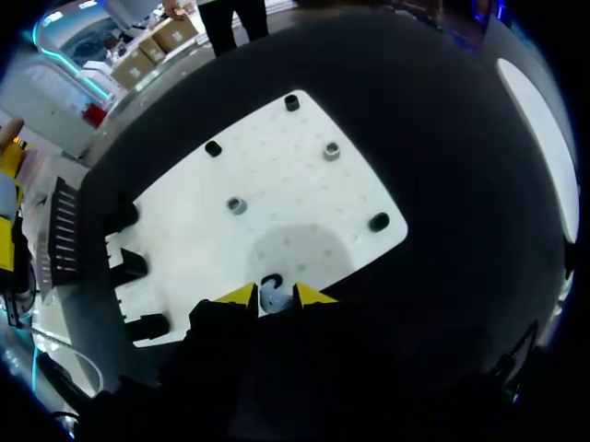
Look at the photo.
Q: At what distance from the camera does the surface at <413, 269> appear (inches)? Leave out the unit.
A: 4
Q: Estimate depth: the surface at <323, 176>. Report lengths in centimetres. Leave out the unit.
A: 13
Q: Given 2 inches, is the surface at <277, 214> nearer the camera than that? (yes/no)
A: no
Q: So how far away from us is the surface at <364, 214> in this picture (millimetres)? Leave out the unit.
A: 122
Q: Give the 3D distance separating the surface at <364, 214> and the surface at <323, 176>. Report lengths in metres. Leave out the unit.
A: 0.04
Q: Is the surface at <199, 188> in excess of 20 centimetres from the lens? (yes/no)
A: no
